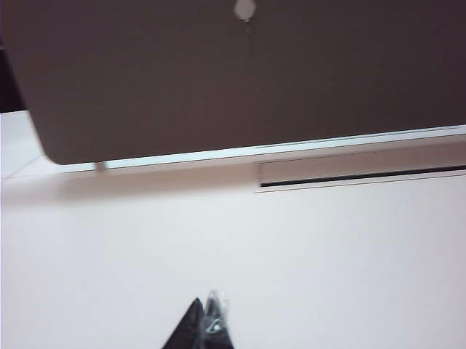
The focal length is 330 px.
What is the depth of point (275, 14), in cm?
51.9
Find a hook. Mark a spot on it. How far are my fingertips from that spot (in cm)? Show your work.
Where the fingertips would meet: pixel (206, 302), depth: about 9.6 cm
Hook: pixel (245, 11), depth: about 51.9 cm
Forward = object depth - fingertip depth = 51.9 - 9.6 = 42.3 cm
Right of the fingertips: about 2.2 cm
Down from the fingertips: about -29.0 cm
Straight-line distance = sqrt(forward^2 + right^2 + down^2) = sqrt(42.3^2 + 2.2^2 + (-29.0)^2) = 51.3 cm
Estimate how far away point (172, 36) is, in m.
0.540
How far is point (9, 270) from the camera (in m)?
0.402
